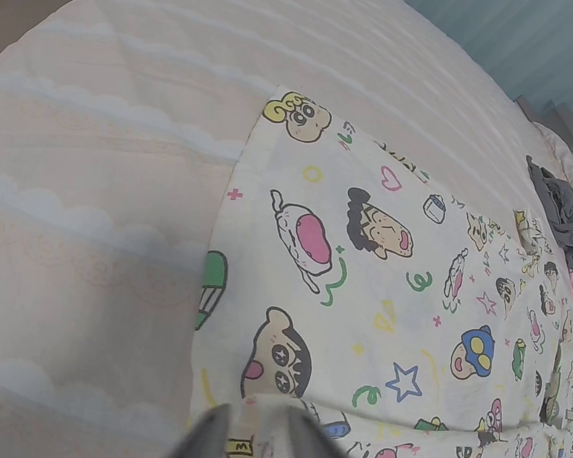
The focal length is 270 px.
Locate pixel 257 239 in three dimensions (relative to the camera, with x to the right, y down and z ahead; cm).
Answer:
(-1.5, 0.5, 13.7)

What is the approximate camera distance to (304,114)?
0.186 metres

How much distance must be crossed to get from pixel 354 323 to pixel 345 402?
43 mm

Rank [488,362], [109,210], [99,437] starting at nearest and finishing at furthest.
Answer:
[99,437] → [109,210] → [488,362]

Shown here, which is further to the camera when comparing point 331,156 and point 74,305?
point 331,156

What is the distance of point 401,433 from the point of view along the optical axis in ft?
0.355

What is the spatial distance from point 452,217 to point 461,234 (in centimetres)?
1.8

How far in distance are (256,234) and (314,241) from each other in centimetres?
3.6

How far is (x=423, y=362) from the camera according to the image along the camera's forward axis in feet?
0.502

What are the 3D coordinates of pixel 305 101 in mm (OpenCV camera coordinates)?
(14, -92, 187)

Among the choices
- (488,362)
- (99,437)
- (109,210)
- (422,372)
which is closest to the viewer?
(99,437)

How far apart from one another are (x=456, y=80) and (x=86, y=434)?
763mm

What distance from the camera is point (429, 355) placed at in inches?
6.21

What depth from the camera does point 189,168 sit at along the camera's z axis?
0.145 meters

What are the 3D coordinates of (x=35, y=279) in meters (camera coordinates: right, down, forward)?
(-0.110, 0.018, 0.087)

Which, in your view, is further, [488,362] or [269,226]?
[488,362]

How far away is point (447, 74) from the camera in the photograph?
50.1 centimetres

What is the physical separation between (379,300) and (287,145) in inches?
4.44

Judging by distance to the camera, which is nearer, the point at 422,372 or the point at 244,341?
the point at 244,341

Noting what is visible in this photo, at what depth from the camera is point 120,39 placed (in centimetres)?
17.0

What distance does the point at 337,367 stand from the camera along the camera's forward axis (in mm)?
126

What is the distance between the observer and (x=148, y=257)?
0.376 ft

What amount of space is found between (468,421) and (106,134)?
0.304m
